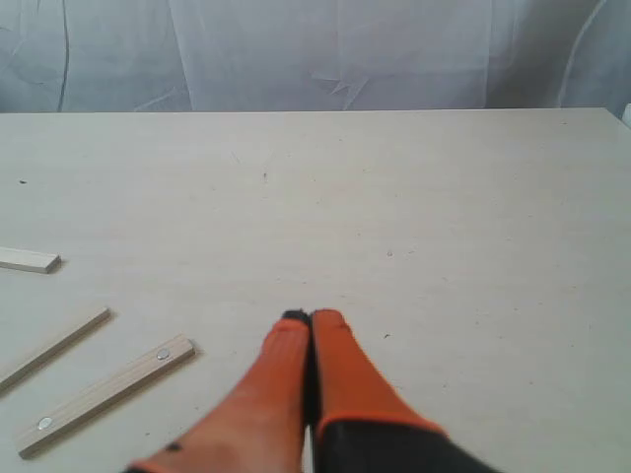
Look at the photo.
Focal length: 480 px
From the tips of the fingers, how far forward along the approach axis is the holed stick? Roughly is fine.
15 cm
Lining up with the holed stick — what's the left/right and up/down move for the gripper? Roughly is fine.
13 cm to the left, 14 cm down
